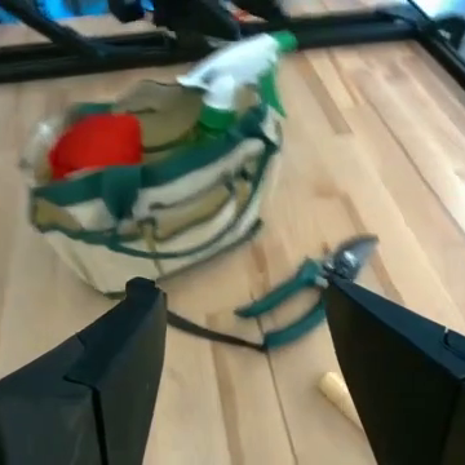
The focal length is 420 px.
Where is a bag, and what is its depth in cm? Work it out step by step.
Position in the image: (136, 220)
Endpoints: (33, 223), (279, 131)
Apparent size = sqrt((279 - 33)^2 + (223 - 131)^2) = 263 px
Actual size ≈ 18.5 cm
Depth = focal length * actual size / apparent size = 420 * 18.5 / 263 = 29.5 cm
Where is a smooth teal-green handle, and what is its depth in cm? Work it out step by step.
Position in the image: (302, 279)
Endpoints: (246, 317), (319, 266)
Apparent size = sqrt((319 - 246)^2 + (317 - 266)^2) = 89 px
Actual size ≈ 8.2 cm
Depth = focal length * actual size / apparent size = 420 * 8.2 / 89 = 38.7 cm
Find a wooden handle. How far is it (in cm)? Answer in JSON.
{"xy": [331, 382], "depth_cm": 31.8}
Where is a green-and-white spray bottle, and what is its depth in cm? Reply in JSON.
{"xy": [239, 66], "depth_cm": 29.6}
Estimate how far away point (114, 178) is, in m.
0.261
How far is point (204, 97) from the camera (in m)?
0.298
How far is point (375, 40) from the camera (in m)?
0.647
